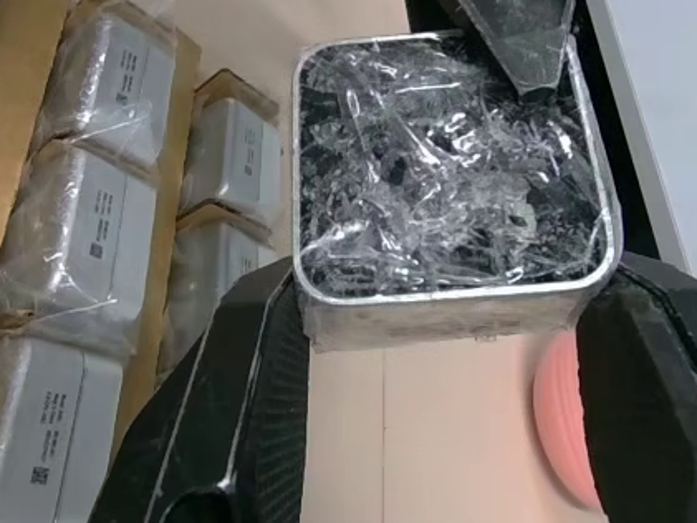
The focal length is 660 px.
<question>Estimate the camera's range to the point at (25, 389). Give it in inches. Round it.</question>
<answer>5in.</answer>
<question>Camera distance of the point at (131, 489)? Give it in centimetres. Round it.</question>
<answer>6cm.</answer>
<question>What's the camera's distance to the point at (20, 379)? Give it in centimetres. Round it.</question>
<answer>13cm.</answer>
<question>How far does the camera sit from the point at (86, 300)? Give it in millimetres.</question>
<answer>147mm.</answer>
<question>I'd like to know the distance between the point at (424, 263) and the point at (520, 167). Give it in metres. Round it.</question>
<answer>0.02m.</answer>
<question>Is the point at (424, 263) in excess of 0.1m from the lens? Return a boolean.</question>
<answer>False</answer>
